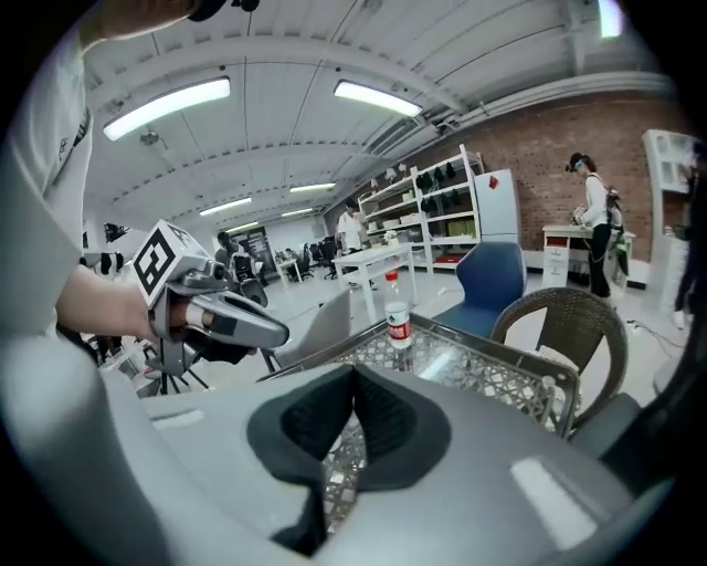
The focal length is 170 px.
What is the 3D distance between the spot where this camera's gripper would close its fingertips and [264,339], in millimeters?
103

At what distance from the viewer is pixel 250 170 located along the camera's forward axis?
2.618m

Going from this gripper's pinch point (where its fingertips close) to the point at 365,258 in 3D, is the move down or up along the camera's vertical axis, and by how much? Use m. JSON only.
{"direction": "up", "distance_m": 0.278}

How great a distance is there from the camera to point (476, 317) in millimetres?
819

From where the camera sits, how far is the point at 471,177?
1.807 metres

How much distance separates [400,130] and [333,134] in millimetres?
1166

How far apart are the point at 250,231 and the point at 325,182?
2803mm

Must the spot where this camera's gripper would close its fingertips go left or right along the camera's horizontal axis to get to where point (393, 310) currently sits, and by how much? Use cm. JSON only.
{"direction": "right", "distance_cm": 10.8}

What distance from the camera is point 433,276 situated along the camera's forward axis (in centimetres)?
284.2

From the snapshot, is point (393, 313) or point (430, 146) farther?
point (430, 146)

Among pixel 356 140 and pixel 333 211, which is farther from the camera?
pixel 333 211

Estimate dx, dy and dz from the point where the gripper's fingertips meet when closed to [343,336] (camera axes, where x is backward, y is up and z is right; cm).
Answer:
(-63.3, -20.2, -5.1)

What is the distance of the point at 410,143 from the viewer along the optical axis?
8.406ft

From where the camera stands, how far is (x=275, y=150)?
7.192ft

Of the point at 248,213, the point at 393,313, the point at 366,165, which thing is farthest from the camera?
the point at 248,213

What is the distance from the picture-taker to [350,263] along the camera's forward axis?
1.576 m

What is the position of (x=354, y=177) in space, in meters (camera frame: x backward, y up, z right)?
(-4.475, 3.103, -0.047)

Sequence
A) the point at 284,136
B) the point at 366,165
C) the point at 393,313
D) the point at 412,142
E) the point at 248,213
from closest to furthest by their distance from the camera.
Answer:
the point at 393,313, the point at 284,136, the point at 412,142, the point at 366,165, the point at 248,213

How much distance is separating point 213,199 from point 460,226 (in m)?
5.310

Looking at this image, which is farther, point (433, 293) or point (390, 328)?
point (433, 293)

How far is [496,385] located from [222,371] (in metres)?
2.325

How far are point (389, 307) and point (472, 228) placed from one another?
8.920ft

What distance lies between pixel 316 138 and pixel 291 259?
134.10 inches

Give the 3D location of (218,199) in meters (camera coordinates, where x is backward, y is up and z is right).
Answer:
(-3.142, 2.016, -3.385)

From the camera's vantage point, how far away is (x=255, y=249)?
15.304 ft

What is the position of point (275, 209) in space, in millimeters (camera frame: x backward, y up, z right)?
(-4698, 2269, -2525)

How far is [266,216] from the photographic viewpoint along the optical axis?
183.85 inches
